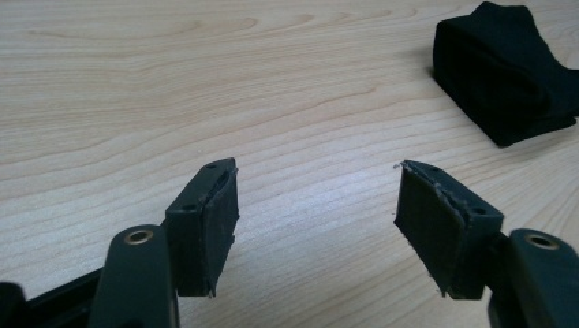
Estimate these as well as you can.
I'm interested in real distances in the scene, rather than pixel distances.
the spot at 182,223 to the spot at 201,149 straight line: 8.2 cm
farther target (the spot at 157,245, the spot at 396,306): the spot at 396,306
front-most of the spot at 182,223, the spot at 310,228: the spot at 182,223
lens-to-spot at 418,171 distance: 8.8 cm
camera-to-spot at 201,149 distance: 14.5 cm
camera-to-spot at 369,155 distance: 16.1 cm
